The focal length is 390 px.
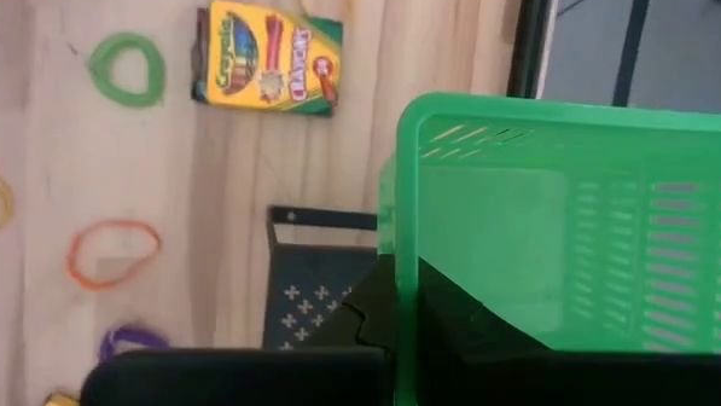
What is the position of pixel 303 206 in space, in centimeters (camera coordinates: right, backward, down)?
(-4.9, -34.1, 0.3)

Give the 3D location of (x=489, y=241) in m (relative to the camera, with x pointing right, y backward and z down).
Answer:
(0.061, -0.182, 0.018)

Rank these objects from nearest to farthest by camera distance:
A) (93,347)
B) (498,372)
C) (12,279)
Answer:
(498,372)
(12,279)
(93,347)

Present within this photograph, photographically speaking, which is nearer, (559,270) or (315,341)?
(315,341)

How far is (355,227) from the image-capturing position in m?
0.354

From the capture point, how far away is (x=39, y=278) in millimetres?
298

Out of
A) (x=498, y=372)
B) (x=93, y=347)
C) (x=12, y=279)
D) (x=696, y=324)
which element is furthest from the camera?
(x=93, y=347)

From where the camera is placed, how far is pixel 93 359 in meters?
0.316

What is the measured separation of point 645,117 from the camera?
0.303ft

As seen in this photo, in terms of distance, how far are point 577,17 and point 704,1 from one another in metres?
0.586

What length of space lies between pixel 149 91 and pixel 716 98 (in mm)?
2029

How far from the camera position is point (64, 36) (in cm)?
27.9

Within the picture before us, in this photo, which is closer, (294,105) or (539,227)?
(539,227)

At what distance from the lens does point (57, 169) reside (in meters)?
0.290

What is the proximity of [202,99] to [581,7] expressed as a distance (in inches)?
57.15

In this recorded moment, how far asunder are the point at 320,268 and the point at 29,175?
240 millimetres

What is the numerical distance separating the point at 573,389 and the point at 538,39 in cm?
39.2

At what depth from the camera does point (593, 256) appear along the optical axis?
18.7cm

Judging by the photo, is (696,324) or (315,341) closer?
(315,341)

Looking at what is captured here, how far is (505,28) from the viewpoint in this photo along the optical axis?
0.364 metres

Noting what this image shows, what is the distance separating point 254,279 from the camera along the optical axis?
1.113 ft

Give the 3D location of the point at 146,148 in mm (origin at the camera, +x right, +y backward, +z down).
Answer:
(-165, -303, -43)

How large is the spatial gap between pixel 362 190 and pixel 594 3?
142.6 centimetres
